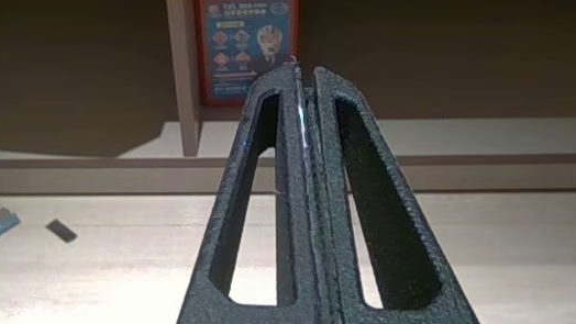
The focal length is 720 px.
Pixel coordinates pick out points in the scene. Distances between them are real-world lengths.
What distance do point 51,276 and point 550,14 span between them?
888 millimetres

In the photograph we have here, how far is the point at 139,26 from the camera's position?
1.165 metres

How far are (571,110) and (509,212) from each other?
0.180 metres

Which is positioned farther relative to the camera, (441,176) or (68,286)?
(441,176)

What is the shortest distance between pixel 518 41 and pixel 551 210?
0.299 meters

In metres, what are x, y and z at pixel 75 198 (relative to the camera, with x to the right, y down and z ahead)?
(-0.301, 0.050, 0.998)

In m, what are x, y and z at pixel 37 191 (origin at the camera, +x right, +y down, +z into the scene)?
(-0.353, 0.041, 0.992)

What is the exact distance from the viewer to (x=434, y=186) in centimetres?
101.3

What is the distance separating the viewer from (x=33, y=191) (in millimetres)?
992

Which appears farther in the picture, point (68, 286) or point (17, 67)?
point (17, 67)

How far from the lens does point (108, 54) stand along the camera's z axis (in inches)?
43.80

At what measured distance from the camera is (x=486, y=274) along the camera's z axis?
36.68 inches

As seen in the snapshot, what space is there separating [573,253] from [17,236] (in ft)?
2.410

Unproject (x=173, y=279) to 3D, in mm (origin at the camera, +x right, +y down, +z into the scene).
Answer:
(-146, 147, 908)

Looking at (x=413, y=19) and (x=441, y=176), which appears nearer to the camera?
(x=441, y=176)

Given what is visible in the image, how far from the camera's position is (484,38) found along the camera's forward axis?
1.159 m

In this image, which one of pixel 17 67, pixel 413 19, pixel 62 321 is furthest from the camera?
pixel 413 19

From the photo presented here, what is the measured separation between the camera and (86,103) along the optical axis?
1.030 metres

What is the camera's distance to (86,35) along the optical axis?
1144mm

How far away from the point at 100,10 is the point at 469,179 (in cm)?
66.4

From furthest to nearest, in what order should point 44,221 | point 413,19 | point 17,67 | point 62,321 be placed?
1. point 413,19
2. point 17,67
3. point 44,221
4. point 62,321

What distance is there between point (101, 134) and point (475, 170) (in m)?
0.518

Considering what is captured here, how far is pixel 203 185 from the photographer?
3.267 feet
